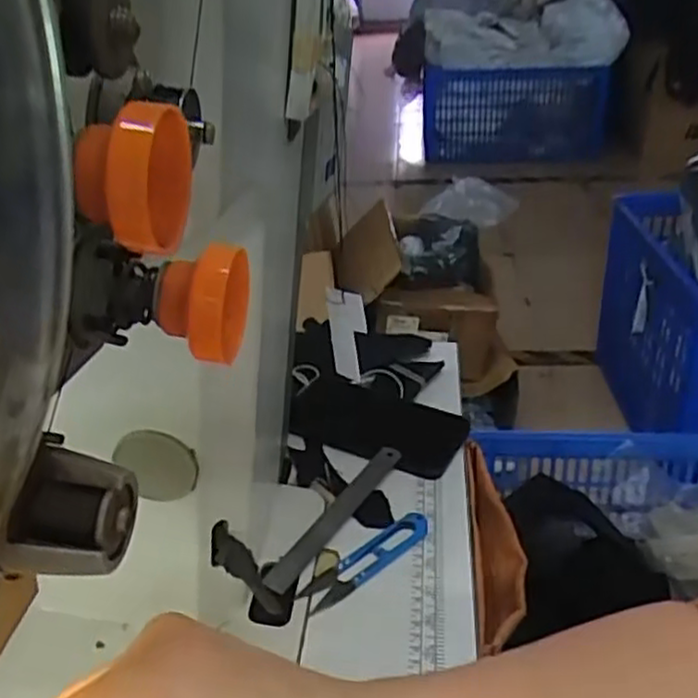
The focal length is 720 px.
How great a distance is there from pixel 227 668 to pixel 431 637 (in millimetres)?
301

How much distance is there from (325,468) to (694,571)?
438 millimetres

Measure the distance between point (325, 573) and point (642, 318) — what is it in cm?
148.3

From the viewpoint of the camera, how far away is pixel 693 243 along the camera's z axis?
1558 millimetres

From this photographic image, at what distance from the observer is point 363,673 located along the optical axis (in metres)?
0.449

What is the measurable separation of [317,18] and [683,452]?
0.788 m

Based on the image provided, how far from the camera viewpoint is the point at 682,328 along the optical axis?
161.0 cm

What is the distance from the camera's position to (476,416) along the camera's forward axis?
1794 mm

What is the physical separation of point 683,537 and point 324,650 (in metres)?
0.517

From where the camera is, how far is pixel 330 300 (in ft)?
1.495

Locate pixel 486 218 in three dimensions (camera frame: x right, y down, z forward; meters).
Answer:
(0.361, -0.344, 1.899)

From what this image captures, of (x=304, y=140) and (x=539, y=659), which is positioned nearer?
(x=539, y=659)

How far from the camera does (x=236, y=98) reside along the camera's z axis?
40.2cm

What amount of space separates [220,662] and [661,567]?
0.728 m

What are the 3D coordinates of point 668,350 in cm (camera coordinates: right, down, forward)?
(73.1, 0.3, 165.4)

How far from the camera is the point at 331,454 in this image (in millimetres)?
631

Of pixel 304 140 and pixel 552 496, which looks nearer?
pixel 304 140

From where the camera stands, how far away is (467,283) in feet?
5.988

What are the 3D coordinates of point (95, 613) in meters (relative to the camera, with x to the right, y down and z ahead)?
(-0.163, 0.170, 0.466)

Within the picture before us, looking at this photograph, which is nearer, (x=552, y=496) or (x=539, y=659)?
(x=539, y=659)

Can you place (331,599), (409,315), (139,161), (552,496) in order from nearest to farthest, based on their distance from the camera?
(139,161) < (331,599) < (552,496) < (409,315)

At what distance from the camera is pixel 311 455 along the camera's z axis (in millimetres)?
631

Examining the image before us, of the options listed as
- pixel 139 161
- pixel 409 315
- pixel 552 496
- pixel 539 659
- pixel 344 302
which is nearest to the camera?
pixel 139 161
